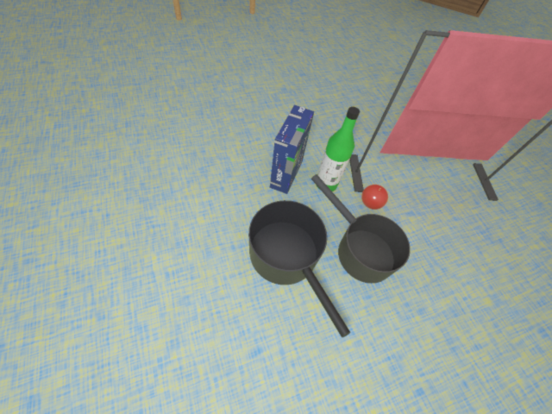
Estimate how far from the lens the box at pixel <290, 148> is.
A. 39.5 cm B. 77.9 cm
B
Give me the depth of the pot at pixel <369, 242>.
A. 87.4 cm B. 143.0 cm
A
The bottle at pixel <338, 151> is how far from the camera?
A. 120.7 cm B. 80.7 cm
B
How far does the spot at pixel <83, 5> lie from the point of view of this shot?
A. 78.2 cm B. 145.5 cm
B
